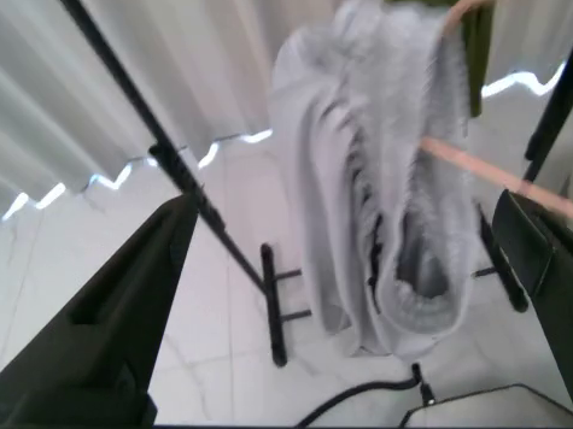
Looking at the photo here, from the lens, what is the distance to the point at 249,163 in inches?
62.93

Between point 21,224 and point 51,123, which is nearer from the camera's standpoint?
point 51,123

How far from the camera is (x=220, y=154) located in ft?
5.418

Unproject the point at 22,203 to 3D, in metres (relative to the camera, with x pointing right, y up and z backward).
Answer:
(-1.095, 0.048, -1.707)

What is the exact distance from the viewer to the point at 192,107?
1.491 m

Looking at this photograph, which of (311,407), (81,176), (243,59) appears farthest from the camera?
(81,176)

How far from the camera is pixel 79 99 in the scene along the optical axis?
4.676 feet

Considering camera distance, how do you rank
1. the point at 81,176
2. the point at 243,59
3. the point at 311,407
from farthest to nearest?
the point at 81,176
the point at 243,59
the point at 311,407

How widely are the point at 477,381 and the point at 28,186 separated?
175.6 cm

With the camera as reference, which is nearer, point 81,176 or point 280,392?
point 280,392

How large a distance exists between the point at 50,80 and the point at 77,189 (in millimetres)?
492

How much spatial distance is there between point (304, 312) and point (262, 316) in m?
0.139

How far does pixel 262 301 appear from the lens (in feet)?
4.217

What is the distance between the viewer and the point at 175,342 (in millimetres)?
1274

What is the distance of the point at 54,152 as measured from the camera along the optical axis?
5.015 ft

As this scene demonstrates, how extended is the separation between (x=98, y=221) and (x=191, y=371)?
29.36 inches

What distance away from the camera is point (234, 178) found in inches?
61.86

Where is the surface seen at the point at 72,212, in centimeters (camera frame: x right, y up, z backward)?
(-85.6, 0.7, -164.4)

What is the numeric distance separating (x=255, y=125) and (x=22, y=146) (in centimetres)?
83.6

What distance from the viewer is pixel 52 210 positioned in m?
1.672

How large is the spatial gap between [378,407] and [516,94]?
130.6 centimetres

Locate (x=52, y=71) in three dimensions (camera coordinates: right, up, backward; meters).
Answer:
(-0.751, 0.462, -1.315)

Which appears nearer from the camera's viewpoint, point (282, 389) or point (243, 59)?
point (282, 389)
